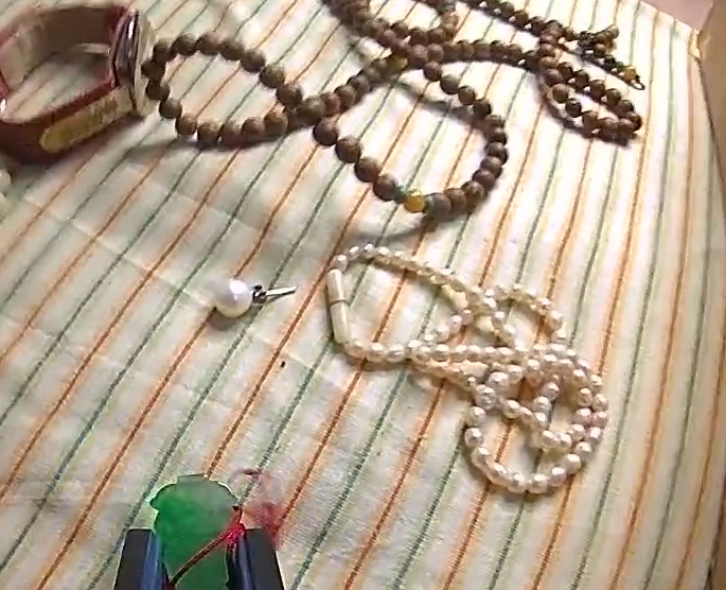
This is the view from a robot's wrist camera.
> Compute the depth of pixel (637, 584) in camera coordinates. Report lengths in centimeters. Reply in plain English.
From where the picture was taken, pixel (637, 584) is about 13.1cm away.
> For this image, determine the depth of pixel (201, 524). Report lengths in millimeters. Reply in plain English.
The distance between the lens and pixel (201, 524) is 117mm.
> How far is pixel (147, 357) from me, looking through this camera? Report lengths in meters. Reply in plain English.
Looking through the camera, pixel (147, 357) is about 0.140m away.
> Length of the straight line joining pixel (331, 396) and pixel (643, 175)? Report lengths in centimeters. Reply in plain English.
From pixel (331, 396) to pixel (643, 175) it is 13.0cm.
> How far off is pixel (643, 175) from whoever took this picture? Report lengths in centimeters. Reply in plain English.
From the lens, pixel (643, 175) is about 19.7cm away.
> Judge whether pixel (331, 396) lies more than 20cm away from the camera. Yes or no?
no
